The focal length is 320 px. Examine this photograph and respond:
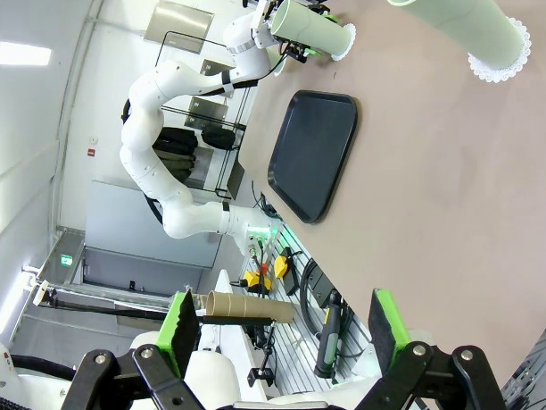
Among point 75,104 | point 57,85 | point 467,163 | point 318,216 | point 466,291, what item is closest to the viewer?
point 466,291

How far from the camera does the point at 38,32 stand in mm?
2249

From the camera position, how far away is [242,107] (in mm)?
4362

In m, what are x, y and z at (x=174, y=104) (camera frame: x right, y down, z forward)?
(-1.333, -1.357, 4.108)

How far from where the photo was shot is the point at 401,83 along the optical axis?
0.459 metres

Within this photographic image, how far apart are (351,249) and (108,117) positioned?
4.478 metres

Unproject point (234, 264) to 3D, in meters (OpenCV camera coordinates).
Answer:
(-0.492, 0.756, 4.030)

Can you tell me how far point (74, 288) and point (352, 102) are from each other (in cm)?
408.1

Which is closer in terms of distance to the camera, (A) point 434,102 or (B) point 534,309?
(B) point 534,309

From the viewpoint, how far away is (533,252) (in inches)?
9.30

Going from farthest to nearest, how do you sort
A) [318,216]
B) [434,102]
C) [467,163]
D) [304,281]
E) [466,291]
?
[304,281]
[318,216]
[434,102]
[467,163]
[466,291]

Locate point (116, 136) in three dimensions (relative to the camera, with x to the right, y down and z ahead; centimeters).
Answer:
(-222.2, -98.4, 416.2)

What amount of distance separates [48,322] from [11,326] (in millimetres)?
460

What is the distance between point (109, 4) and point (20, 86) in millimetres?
1988

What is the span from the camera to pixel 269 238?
1139 millimetres

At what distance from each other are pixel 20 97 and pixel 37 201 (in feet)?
5.140

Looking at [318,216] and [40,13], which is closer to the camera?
[318,216]

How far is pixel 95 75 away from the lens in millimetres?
3758

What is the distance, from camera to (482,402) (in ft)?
0.209

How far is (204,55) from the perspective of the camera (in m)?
4.022

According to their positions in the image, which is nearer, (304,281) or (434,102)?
(434,102)

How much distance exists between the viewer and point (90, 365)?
8.4 centimetres

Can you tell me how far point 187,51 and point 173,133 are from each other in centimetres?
116.7
